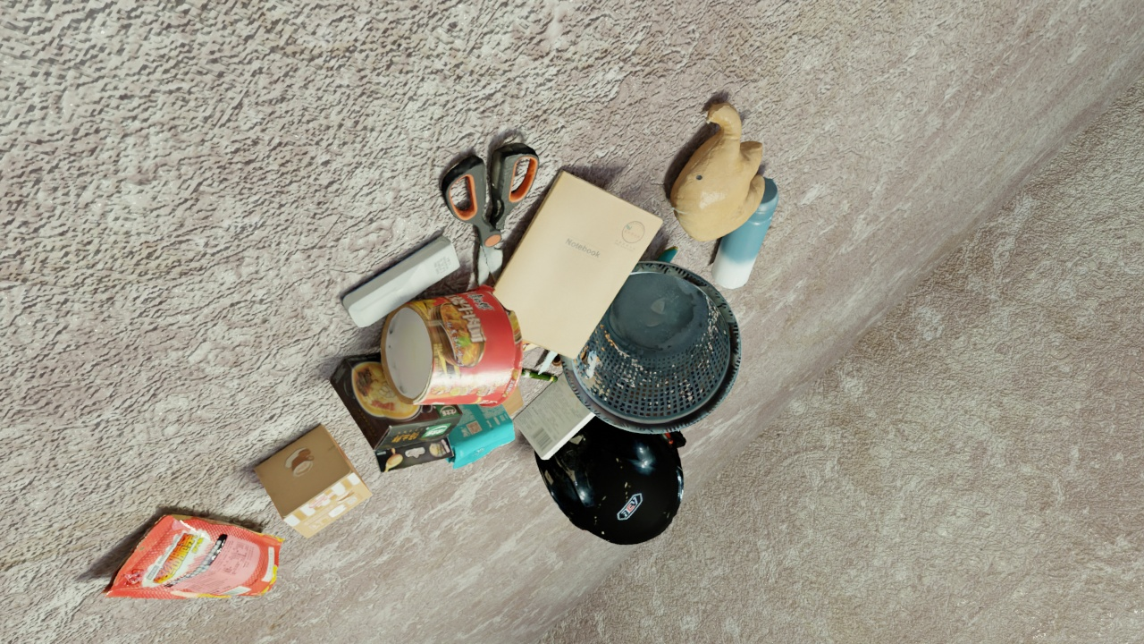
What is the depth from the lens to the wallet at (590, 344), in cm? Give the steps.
Edges: (563, 366), (610, 330)
Real span across the line of sight ≈ 9.2 cm
Span in the image = √((610 - 563)² + (366 - 330)²) = 59 px
Focal length ≈ 820 px
Distance = focal length × real span / span in the image = 820 × 9.2 / 59 = 127.9 cm
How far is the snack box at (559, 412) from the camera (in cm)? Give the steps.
Edges: (527, 441), (576, 395)
Real span across the line of sight ≈ 10.8 cm
Span in the image = √((576 - 527)² + (441 - 395)²) = 67 px
Distance = focal length × real span / span in the image = 820 × 10.8 / 67 = 132.2 cm
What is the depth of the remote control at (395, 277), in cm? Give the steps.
Edges: (349, 315), (454, 248)
Real span across the line of sight ≈ 12.8 cm
Span in the image = √((454 - 349)² + (315 - 248)²) = 125 px
Distance = focal length × real span / span in the image = 820 × 12.8 / 125 = 84.0 cm
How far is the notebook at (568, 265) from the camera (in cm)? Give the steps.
Edges: (613, 194), (529, 344)
Real span across the line of sight ≈ 20.0 cm
Span in the image = √((613 - 529)² + (344 - 194)²) = 172 px
Distance = focal length × real span / span in the image = 820 × 20.0 / 172 = 95.3 cm
